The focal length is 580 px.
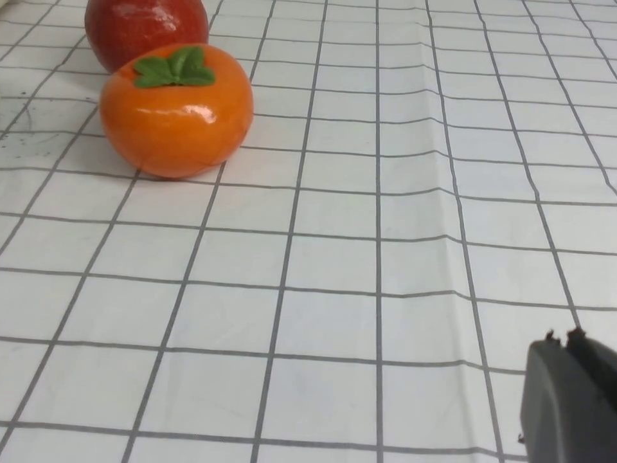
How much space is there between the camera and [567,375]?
0.306 ft

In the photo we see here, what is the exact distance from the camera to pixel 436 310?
273 millimetres

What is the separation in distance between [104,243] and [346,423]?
0.522 feet

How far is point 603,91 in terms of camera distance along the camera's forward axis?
43.2cm

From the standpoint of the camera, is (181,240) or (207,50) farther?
(207,50)

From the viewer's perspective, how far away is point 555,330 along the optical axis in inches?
10.46

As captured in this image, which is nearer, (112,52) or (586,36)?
(112,52)

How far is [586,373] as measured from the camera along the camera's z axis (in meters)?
0.093

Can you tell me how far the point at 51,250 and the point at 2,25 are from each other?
299 mm

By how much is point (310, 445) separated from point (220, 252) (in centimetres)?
11.6

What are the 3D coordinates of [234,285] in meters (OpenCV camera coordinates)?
(-0.036, 0.027, 0.285)

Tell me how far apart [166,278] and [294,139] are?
0.454 ft

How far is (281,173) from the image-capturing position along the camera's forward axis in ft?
1.162

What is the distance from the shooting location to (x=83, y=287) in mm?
284

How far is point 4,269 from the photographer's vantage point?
0.294 meters

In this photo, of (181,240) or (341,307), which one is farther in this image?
(181,240)

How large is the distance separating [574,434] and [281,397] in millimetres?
170

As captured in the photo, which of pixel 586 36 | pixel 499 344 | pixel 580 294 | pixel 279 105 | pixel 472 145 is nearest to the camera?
pixel 499 344

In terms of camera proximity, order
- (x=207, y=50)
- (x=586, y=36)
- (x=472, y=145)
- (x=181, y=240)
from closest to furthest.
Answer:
(x=181, y=240) < (x=207, y=50) < (x=472, y=145) < (x=586, y=36)

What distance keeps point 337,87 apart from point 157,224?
18.5 centimetres

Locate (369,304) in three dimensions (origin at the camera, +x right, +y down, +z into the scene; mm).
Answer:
(29, 35, 277)

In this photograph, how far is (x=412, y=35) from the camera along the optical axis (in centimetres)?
49.9

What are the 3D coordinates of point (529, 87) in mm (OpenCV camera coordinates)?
(166, -108, 434)
